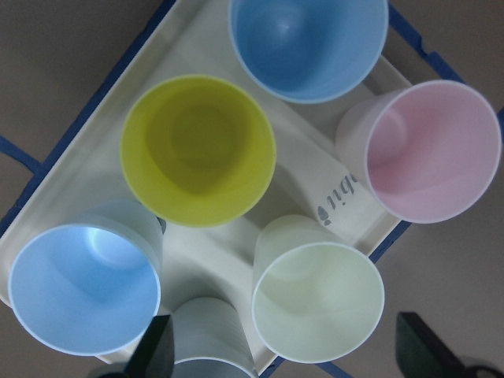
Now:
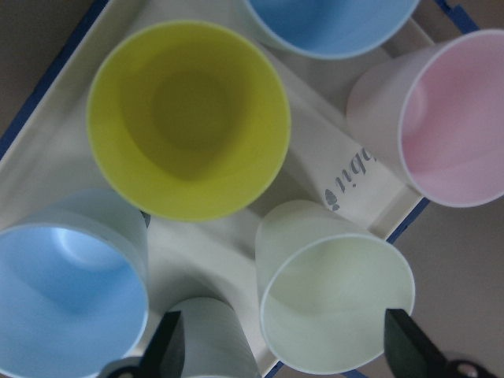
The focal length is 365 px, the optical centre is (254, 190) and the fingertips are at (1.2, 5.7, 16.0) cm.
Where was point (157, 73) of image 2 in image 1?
[174, 108]
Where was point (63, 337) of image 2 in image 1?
[91, 320]
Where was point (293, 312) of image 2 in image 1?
[284, 311]
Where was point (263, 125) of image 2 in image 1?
[258, 152]
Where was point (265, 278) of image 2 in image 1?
[256, 278]
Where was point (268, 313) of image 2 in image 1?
[261, 309]
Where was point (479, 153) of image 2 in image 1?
[446, 178]
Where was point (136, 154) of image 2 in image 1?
[156, 172]
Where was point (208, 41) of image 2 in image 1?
[213, 87]
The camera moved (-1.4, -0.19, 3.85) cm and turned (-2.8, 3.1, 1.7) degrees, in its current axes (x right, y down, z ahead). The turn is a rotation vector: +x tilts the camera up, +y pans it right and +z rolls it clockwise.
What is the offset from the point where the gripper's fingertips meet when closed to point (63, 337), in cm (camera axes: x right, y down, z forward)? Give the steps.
In image 1: (91, 320)
Lens distortion: small
Without the rotation = (91, 320) rotated by (2.8, -3.1, -1.7) degrees = (73, 308)
Shift in y = 308 − 337 = -29 px
Pixels from centre = 308 − 190 = 118 px
Depth = (focal length × move down − pixels from centre × move ahead) / shift = (365 × (-0.19) − 118 × 3.85) / (-29) = (-69.35 − 454.3) / (-29) = -523.65 / (-29) = 18.1 cm
Right of the camera = (x − centre x) × depth / focal length = (63 − 254) × 18.1 / 365 = -9.5 cm
Down from the camera = (y − centre y) × depth / focal length = (337 − 190) × 18.1 / 365 = 7.3 cm
From the fingertips = (right, down, depth) − fingertips = (-9.5, 7.3, 18.1) − (1.2, 5.7, 16.0) = (-10.7, 1.6, 2.1) cm
Would closing now pinch that exact spot? no
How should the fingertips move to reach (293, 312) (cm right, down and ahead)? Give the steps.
In image 1: (284, 311)
Lens distortion: small
Without the rotation = (284, 311) rotated by (2.8, -3.1, -1.7) degrees = (267, 291)
Shift in x = 267 − 293 = -26 px
Pixels from centre = 267 − 254 = 13 px
Depth = (focal length × move right − pixels from centre × move ahead) / shift = (365 × (-1.4) − 13 × 3.85) / (-26) = (-511 − 50.05) / (-26) = -561.05 / (-26) = 21.6 cm
Right of the camera = (x − centre x) × depth / focal length = (293 − 254) × 21.6 / 365 = 2.3 cm
Down from the camera = (y − centre y) × depth / focal length = (312 − 190) × 21.6 / 365 = 7.2 cm
From the fingertips = (right, down, depth) − fingertips = (2.3, 7.2, 21.6) − (1.2, 5.7, 16.0) = (1.1, 1.5, 5.6) cm
Would closing now pinch that exact spot? no
